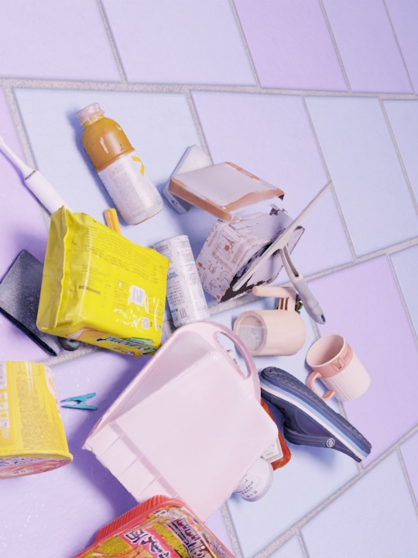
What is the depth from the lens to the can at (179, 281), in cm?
111.9
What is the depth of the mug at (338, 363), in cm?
135.0
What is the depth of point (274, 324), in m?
1.18
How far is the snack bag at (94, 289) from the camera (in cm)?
95.7
